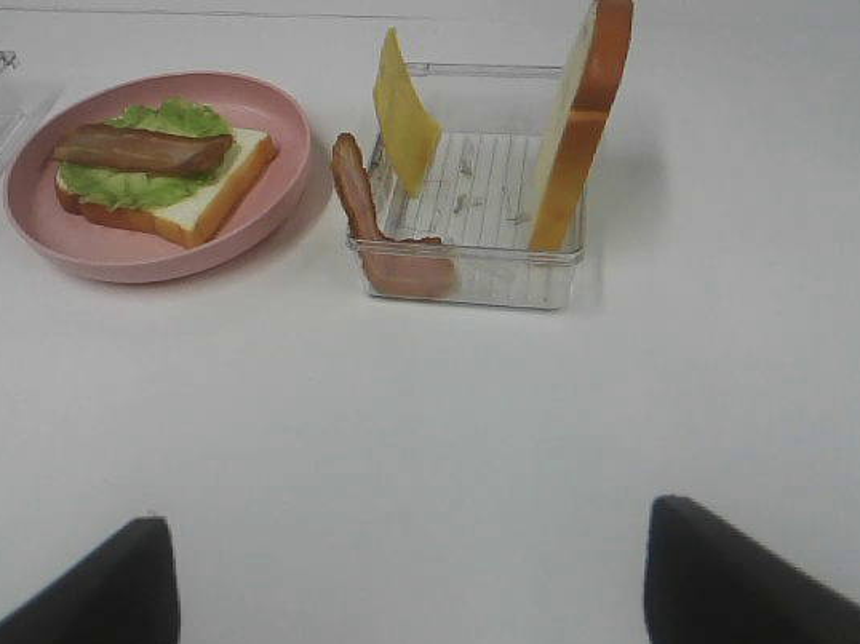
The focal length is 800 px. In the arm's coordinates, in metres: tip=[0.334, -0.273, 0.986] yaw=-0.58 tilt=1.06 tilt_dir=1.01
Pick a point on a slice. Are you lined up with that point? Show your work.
Slice: at (191, 222)
Where the gripper would land if lowered vertically: below the picture
Offset right in the picture: about -0.129 m
Offset up in the picture: about 0.334 m
Picture right, in the arm's axes = (cos(yaw), sin(yaw)) = (cos(-0.58), sin(-0.58)) = (0.836, -0.548)
Picture up, in the arm's axes = (-sin(yaw), cos(yaw)) = (0.548, 0.836)
Move = offset right * picture right + offset up * picture up = -0.129 * (0.836, -0.548) + 0.334 * (0.548, 0.836) = (0.075, 0.350) m
Goal = tip + move = (0.334, -0.273) + (0.075, 0.350) = (0.409, 0.077) m
Distance to move = sqrt(0.075^2 + 0.350^2) = 0.358 m
Lined up (within 0.02 m)? 0.358 >= 0.02, so no
